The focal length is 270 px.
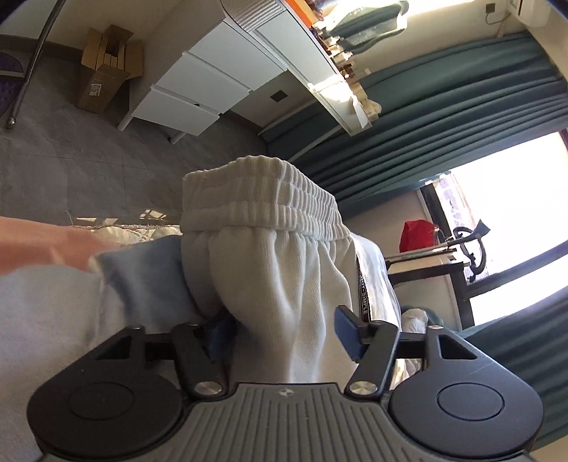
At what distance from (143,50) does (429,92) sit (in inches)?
65.76

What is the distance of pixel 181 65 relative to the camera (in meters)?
0.656

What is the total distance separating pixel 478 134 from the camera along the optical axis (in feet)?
3.957

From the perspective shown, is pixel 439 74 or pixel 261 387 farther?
pixel 439 74

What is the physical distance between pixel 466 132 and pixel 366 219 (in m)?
0.903

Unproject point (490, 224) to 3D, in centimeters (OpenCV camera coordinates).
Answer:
(137.7, -16.6, 139.9)

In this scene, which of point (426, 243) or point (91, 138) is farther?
point (426, 243)

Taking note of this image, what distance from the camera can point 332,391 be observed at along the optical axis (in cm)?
6.0

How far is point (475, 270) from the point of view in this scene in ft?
3.377

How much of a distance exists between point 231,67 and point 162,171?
52.0 centimetres

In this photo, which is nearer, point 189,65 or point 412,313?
point 189,65

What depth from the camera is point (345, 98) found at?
1126 millimetres

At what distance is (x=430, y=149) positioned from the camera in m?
1.372

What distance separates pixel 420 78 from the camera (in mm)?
1324

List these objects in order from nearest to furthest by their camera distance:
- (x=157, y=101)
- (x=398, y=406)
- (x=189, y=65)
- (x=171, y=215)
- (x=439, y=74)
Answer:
(x=398, y=406)
(x=189, y=65)
(x=157, y=101)
(x=171, y=215)
(x=439, y=74)

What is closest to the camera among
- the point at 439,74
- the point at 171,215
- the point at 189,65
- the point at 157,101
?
the point at 189,65

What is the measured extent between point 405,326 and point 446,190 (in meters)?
0.983

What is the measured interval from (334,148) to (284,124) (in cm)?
41.3

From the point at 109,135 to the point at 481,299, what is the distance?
2.277 meters

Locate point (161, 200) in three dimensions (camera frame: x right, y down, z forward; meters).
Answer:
(-0.502, -0.191, 0.962)

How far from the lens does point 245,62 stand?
741 mm

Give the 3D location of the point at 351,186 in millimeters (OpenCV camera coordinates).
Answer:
(414, -397, 1640)

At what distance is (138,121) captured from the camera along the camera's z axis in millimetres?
945
